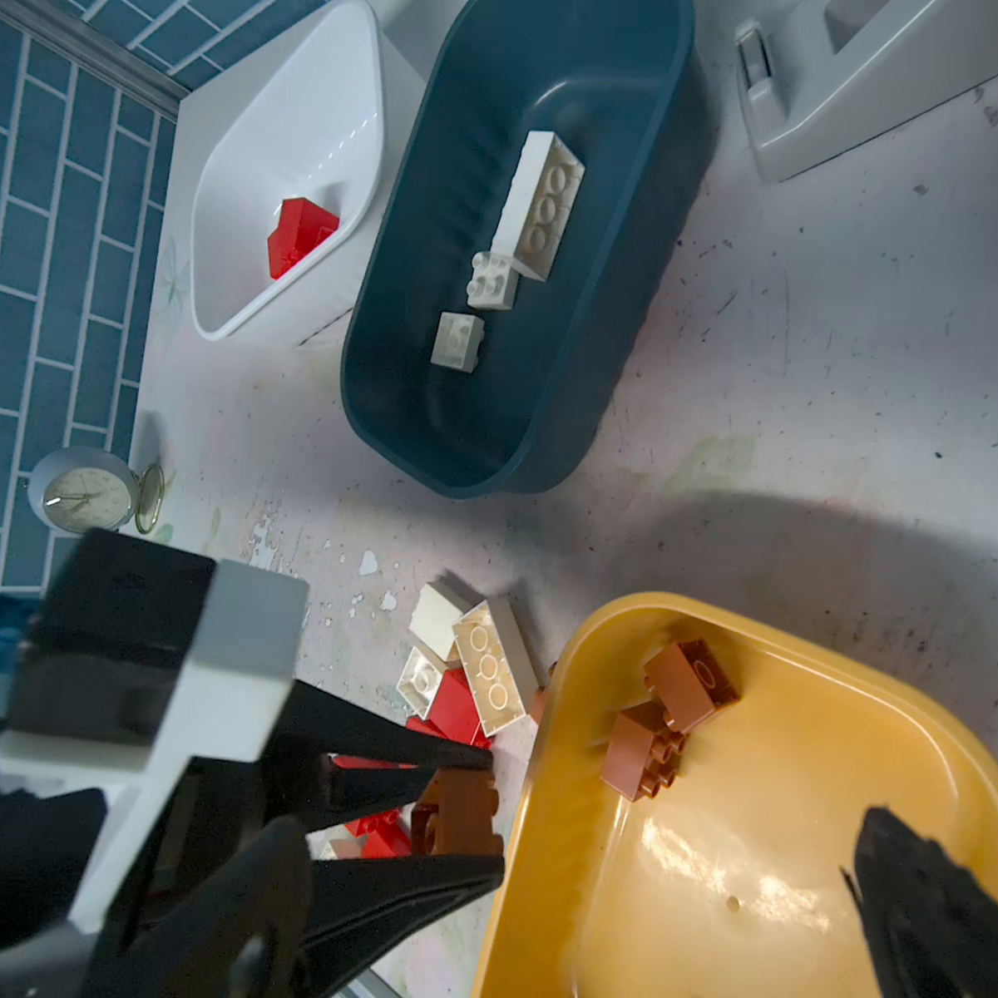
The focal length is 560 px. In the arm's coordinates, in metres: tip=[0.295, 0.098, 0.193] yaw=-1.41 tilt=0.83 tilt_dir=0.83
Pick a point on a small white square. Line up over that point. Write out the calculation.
Small white square: at (461, 330)
Where the gripper would land: (795, 703)
Offset right in the image ≈ -0.188 m
Offset up in the image ≈ 0.204 m
Image right, in the arm's axes = (cos(yaw), sin(yaw)) = (cos(-1.41), sin(-1.41)) = (0.160, -0.987)
Image up, in the arm's axes = (-sin(yaw), cos(yaw)) = (0.987, 0.160)
Move = offset right × image right + offset up × image up = -0.188 × (0.160, -0.987) + 0.204 × (0.987, 0.160) = (0.171, 0.218) m
Target = tip + move = (0.295, 0.098) + (0.171, 0.218) = (0.466, 0.316) m
Distance to move = √(0.171² + 0.218²) = 0.277 m
Lined up before moving (within 0.02 m)? 0.277 ≥ 0.02, so no
